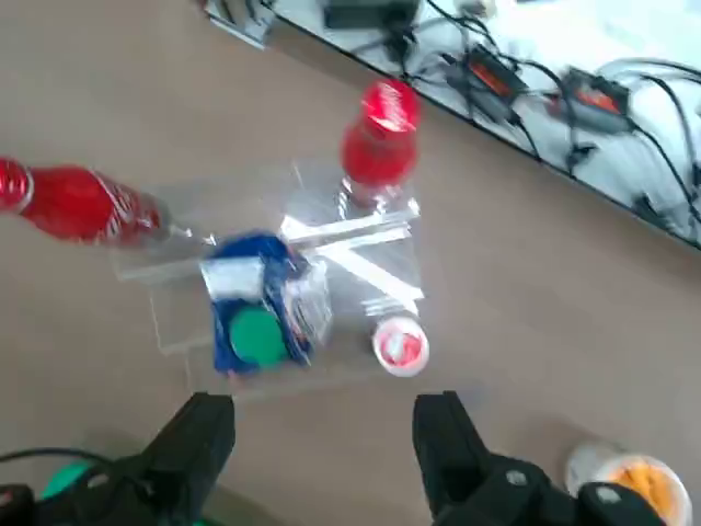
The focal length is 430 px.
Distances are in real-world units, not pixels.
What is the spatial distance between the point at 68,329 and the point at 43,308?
1.62 inches

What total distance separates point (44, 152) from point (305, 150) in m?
0.33

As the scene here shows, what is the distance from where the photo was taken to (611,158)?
55.5 cm

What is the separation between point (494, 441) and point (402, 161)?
0.44 m

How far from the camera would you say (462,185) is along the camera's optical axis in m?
0.55

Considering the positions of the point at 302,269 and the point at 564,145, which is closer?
the point at 302,269

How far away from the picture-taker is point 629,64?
1.816ft

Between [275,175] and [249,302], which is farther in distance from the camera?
[275,175]

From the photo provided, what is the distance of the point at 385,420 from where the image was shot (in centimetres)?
54.5

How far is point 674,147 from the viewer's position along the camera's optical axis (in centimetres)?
55.7

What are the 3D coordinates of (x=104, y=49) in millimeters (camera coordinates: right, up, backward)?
(-319, 278, -536)

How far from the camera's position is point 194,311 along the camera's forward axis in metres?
0.54

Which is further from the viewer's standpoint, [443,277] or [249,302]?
[443,277]

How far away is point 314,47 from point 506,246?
35.7 centimetres

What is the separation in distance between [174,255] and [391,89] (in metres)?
0.27

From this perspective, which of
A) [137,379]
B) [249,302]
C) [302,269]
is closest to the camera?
[249,302]

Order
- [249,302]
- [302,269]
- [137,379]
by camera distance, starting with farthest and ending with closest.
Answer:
[137,379], [302,269], [249,302]

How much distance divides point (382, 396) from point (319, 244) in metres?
0.21

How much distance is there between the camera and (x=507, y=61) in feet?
1.77

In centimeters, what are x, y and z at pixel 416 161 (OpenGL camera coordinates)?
(8.1, 13.7, -54.7)

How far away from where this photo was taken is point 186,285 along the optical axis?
537 millimetres

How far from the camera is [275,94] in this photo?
1.781 feet

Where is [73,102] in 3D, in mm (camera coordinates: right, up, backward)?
(-357, 211, -535)
